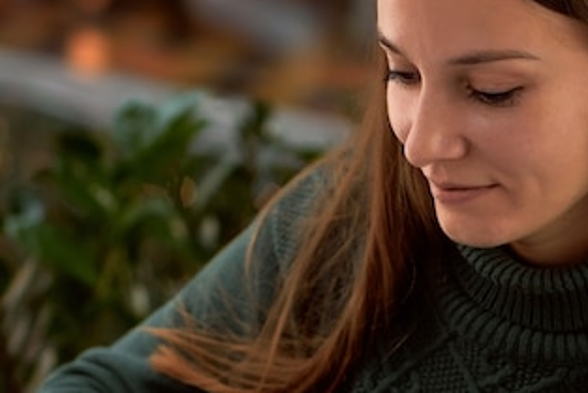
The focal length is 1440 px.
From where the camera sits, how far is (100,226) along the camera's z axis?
2229mm

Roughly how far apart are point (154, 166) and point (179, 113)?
0.09 meters

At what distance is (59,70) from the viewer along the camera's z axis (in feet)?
10.5

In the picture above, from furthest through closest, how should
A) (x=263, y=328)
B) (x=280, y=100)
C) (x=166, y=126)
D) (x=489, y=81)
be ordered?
(x=280, y=100)
(x=166, y=126)
(x=263, y=328)
(x=489, y=81)

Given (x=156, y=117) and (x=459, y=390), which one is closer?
(x=459, y=390)

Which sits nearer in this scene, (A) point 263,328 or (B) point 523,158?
(B) point 523,158

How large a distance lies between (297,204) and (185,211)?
88 centimetres

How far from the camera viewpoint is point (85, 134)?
2323mm

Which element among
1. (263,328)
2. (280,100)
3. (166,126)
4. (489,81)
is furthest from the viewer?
(280,100)

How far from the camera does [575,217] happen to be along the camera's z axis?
1269 millimetres

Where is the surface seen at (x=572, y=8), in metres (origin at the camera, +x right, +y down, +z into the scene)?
(0.21, -0.14, 1.11)

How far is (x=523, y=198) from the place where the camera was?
1144 millimetres

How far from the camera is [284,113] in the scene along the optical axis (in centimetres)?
307

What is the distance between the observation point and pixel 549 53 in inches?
44.0

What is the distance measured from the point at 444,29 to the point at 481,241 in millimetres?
177

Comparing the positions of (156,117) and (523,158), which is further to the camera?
(156,117)

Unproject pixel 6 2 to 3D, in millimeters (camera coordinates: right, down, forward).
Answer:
(-642, -432, 3268)

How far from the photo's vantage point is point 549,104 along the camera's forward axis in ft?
3.70

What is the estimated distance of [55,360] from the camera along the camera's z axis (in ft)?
7.45

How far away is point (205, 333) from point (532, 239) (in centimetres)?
33

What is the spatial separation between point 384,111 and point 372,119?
2cm

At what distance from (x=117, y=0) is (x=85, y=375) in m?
1.93

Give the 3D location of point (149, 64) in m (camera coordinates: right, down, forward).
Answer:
(-0.32, -0.29, 3.18)
